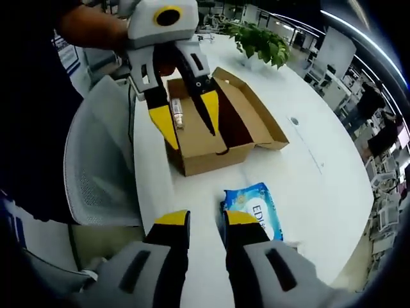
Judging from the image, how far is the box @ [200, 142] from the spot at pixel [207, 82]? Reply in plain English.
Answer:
The 3D distance between the box @ [200, 142] and the spot at pixel [207, 82] comes to 235 mm.
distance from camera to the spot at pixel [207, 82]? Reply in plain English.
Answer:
The depth of the spot at pixel [207, 82] is 139 mm.
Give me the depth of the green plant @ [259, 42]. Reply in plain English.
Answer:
From the lens, the green plant @ [259, 42] is about 484 mm away.
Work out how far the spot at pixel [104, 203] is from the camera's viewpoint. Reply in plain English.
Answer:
The photo places the spot at pixel [104, 203] at a depth of 191 mm.
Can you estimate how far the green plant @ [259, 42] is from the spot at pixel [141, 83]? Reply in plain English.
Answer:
The spot at pixel [141, 83] and the green plant @ [259, 42] sit about 709 mm from each other.
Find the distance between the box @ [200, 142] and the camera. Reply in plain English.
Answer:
The box @ [200, 142] is at a depth of 367 mm.
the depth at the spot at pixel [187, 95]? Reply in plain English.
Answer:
The depth of the spot at pixel [187, 95] is 450 mm.
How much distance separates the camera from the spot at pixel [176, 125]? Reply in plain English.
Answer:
The photo places the spot at pixel [176, 125] at a depth of 371 mm.
